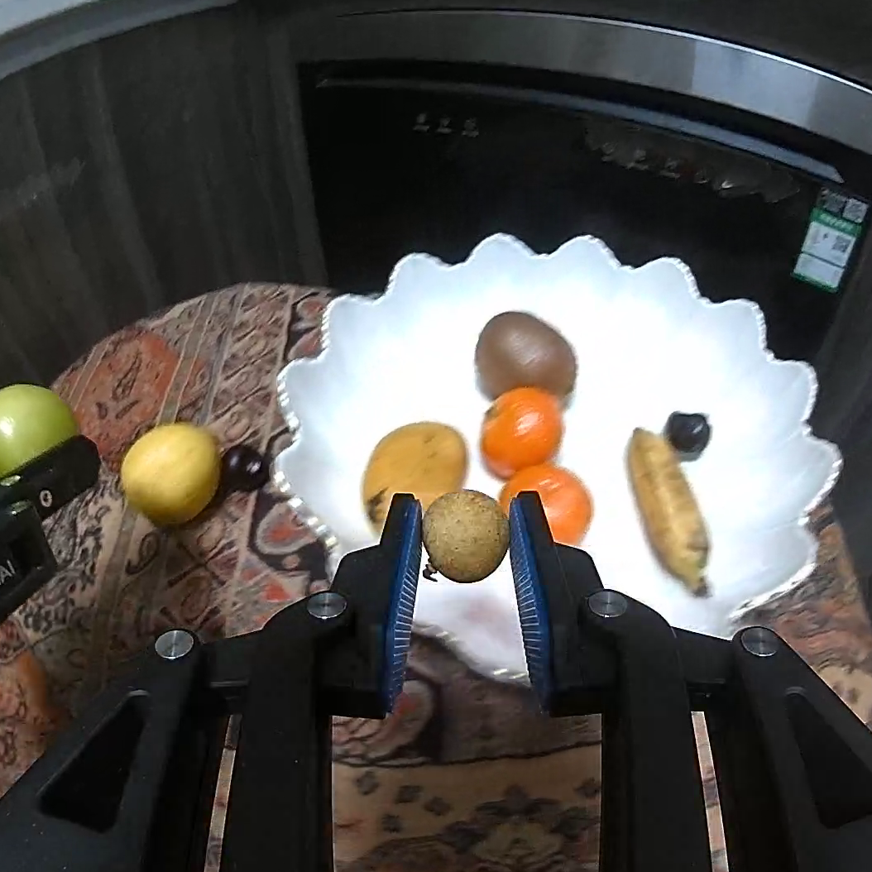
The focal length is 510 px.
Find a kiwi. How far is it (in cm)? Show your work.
Pixel: (525, 356)
Edges: (474, 352), (577, 366)
Apparent span = √((577 - 474)² + (366 - 352)²) = 104 px
True span ≈ 6.0 cm
Distance = focal length · true span / apparent span = 510 · 6.0 / 104 = 29.4 cm
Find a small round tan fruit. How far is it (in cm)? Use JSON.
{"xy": [466, 536], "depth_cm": 11.8}
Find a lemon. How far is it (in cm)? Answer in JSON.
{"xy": [170, 471], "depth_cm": 23.2}
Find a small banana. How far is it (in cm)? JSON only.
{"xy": [670, 507], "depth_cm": 22.7}
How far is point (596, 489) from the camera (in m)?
0.268
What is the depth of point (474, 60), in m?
0.395
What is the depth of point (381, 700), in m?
0.063
